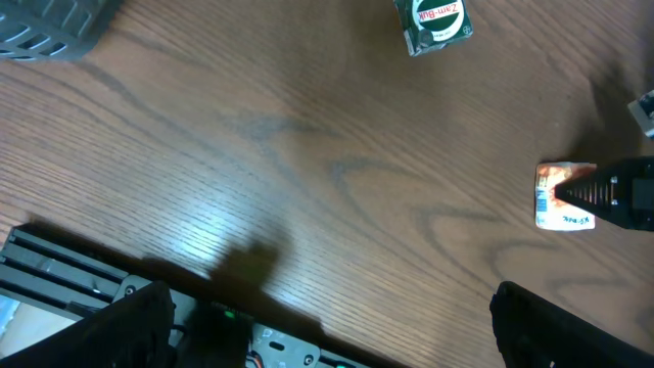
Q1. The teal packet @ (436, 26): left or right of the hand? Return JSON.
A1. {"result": "right"}

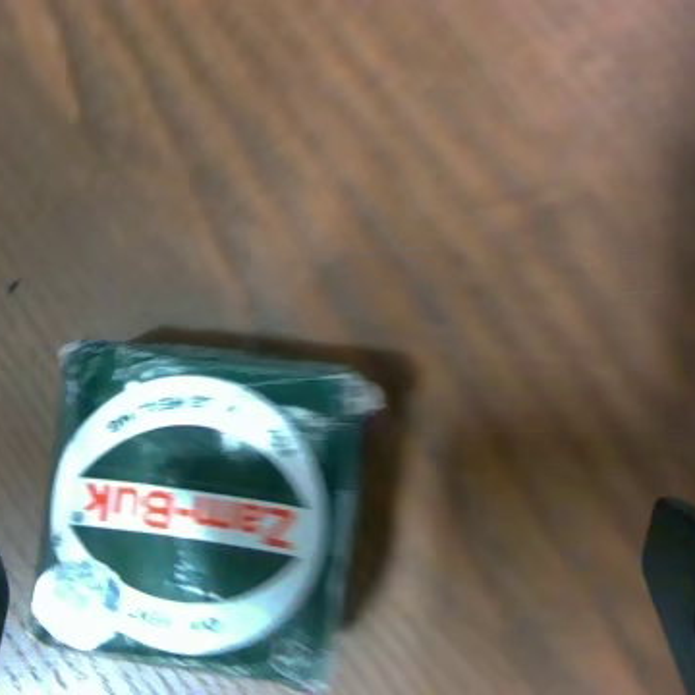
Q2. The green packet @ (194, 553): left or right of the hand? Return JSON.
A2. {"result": "left"}

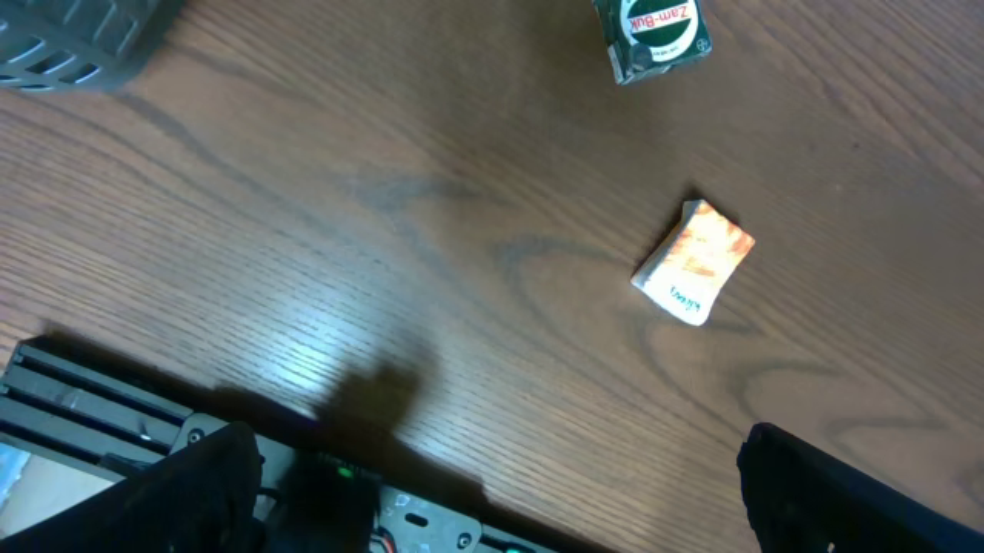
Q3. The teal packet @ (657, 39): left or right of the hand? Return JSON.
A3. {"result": "right"}

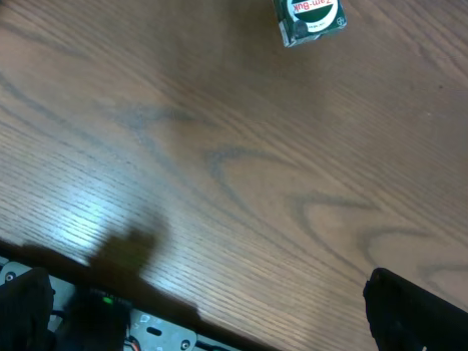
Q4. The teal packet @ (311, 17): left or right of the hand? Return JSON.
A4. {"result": "right"}

